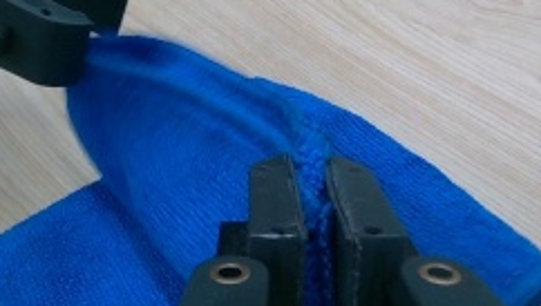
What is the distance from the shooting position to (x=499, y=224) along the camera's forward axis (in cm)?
14.2

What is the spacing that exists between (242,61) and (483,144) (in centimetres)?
12.9

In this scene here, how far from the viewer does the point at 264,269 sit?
69 mm

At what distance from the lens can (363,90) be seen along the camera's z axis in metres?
0.236

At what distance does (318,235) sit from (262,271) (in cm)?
2.1

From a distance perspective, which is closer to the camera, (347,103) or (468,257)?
(468,257)

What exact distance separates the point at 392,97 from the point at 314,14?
85 millimetres

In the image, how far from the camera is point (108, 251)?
0.165 m

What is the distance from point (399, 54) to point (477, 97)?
4.7 centimetres

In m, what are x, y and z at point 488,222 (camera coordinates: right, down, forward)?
(0.064, 0.020, 0.143)

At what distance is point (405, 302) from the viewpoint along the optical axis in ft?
0.213

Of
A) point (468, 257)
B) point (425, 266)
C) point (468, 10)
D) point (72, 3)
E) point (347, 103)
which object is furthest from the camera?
point (468, 10)

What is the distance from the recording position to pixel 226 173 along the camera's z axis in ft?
0.385

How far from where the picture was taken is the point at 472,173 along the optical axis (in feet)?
0.641

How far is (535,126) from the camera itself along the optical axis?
0.208 metres

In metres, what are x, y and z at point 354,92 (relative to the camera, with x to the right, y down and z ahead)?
(0.040, -0.029, 0.236)

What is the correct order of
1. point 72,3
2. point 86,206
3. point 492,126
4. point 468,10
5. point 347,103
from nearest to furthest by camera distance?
1. point 72,3
2. point 86,206
3. point 492,126
4. point 347,103
5. point 468,10

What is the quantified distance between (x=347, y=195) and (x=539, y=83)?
0.183 meters

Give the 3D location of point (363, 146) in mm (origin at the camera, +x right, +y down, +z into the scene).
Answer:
(33, -2, 174)

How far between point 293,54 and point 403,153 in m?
0.111

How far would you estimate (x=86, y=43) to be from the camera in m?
0.140

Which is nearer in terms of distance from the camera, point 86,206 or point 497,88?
point 86,206

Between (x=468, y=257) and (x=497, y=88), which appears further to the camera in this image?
(x=497, y=88)
